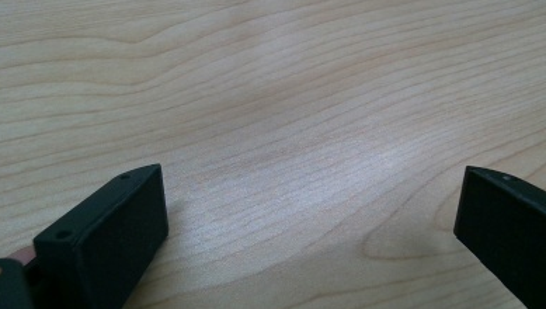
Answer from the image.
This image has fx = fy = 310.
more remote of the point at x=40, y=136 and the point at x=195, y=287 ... The point at x=40, y=136.
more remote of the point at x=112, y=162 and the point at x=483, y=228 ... The point at x=112, y=162.
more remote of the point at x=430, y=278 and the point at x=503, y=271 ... The point at x=430, y=278.
